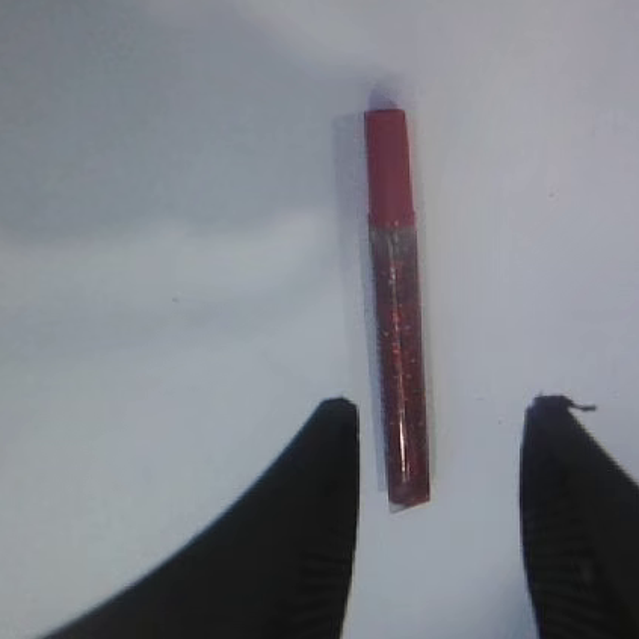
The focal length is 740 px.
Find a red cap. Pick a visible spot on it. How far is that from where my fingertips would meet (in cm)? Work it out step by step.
Where the fingertips would meet: at (440, 450), depth ≈ 12.0 cm
Red cap: at (387, 139), depth ≈ 21.1 cm
Ahead = object depth - fingertip depth = 21.1 - 12.0 = 9.1 cm
Right of the fingertips ≈ -1.3 cm
Down from the fingertips ≈ -6.4 cm
Straight-line distance = √(ahead² + right² + down²) = √(9.1² + (-1.3)² + (-6.4)²) = 11.2 cm
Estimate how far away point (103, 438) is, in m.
0.238
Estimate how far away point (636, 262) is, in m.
0.239
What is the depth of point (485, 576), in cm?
27.1
